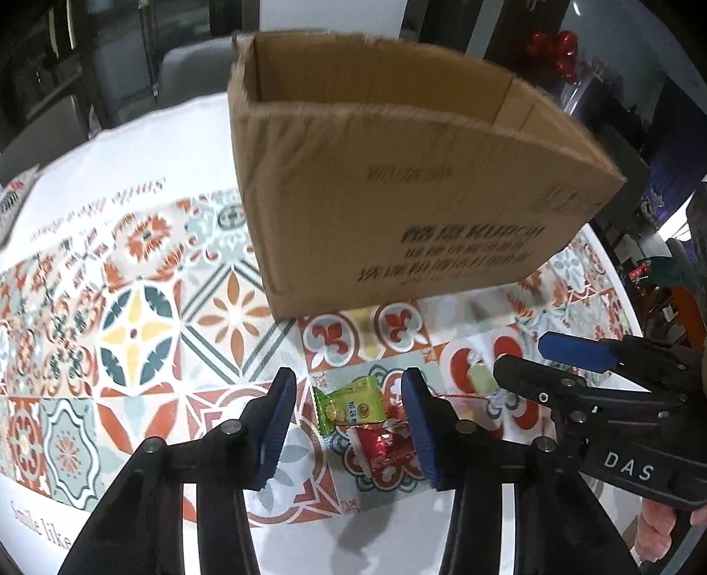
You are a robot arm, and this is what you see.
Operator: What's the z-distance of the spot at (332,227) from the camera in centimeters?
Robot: The camera is separated from the spot at (332,227) by 11.1 centimetres.
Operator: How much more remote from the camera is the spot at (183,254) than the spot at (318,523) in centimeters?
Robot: Subtracting the depth of the spot at (318,523) from that of the spot at (183,254) gives 8.0 centimetres.
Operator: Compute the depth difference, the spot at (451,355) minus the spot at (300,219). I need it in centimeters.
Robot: The camera's distance to the spot at (451,355) is greater than its distance to the spot at (300,219) by 9.5 centimetres.
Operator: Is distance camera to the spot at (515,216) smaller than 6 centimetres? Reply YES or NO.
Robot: NO.
